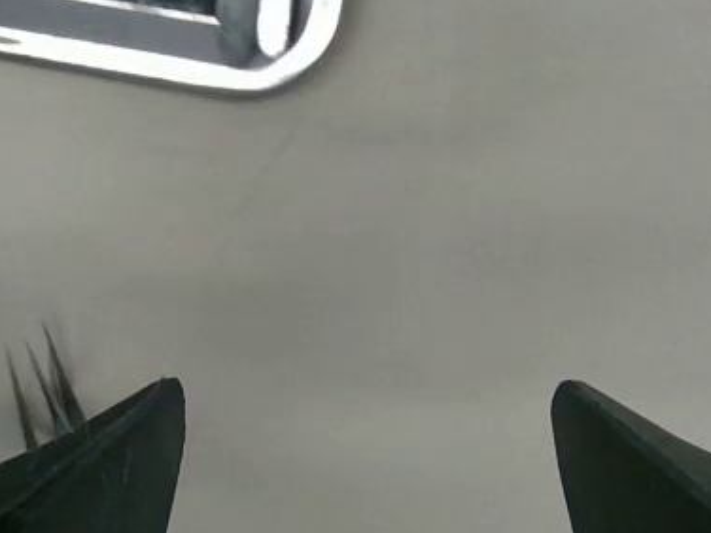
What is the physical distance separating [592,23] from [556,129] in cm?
3.3

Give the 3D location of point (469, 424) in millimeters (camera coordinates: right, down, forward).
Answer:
(44, 61, 282)

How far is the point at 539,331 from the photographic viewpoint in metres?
0.264

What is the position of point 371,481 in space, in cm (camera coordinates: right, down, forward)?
(0.7, 8.8, 29.9)

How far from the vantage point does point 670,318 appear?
0.253 meters

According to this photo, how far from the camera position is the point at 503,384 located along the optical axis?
0.273 metres

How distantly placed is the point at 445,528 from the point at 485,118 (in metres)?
0.168

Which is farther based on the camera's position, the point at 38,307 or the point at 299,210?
the point at 38,307

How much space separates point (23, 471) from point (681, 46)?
0.694 ft

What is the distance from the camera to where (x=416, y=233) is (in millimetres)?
259

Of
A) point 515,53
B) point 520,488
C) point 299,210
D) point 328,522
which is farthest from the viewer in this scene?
point 328,522

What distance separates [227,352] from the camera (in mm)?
290

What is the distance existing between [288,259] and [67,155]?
88 mm

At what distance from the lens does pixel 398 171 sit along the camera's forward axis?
0.252 metres

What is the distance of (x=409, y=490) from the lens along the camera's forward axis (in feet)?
0.978

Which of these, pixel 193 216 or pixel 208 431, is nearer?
pixel 193 216

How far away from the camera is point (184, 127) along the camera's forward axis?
26.0 cm

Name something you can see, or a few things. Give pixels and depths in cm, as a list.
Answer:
- steel tray [38,17]: 25.5 cm
